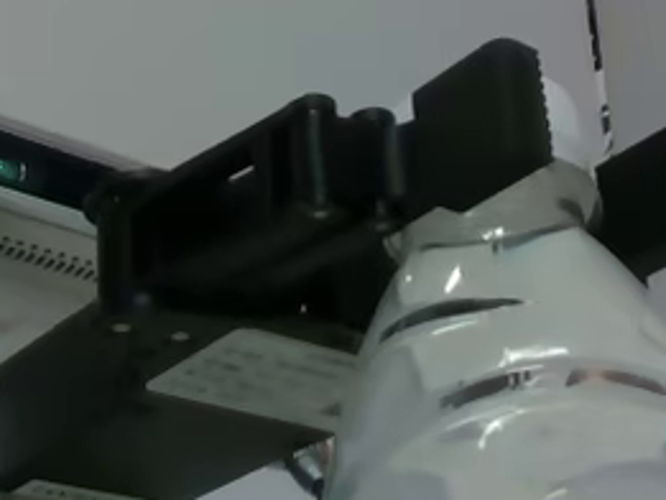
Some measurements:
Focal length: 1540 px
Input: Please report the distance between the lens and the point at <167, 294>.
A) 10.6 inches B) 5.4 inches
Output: A) 10.6 inches
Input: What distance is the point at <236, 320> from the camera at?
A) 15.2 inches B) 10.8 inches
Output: B) 10.8 inches
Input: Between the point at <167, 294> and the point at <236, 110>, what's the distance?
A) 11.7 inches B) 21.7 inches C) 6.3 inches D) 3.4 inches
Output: B) 21.7 inches
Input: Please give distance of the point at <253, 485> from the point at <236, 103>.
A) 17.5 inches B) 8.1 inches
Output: B) 8.1 inches
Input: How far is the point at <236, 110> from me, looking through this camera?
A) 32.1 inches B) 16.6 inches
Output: A) 32.1 inches
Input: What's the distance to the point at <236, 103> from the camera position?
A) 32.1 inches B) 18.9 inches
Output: A) 32.1 inches
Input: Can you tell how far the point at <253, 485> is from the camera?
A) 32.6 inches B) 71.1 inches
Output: A) 32.6 inches
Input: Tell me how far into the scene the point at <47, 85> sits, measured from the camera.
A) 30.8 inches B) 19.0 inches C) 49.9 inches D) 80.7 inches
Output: A) 30.8 inches
